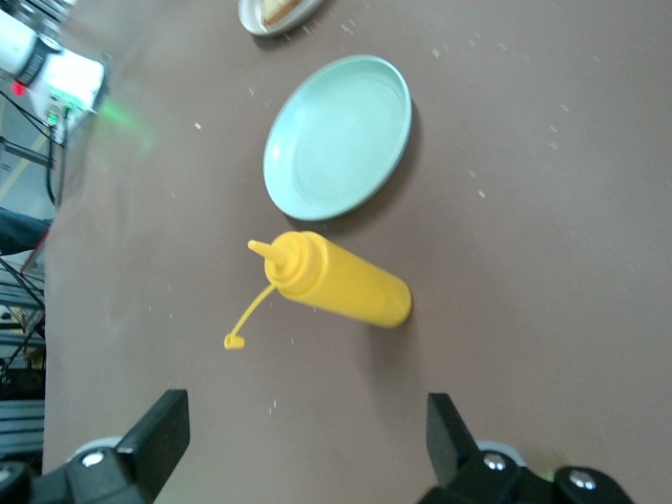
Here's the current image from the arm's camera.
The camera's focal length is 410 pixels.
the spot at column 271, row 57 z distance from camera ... 61.4 cm
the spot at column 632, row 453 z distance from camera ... 25.4 cm
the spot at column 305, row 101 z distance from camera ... 51.0 cm
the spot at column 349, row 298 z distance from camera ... 28.6 cm
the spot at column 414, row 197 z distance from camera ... 39.8 cm
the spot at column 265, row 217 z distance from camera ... 52.0 cm
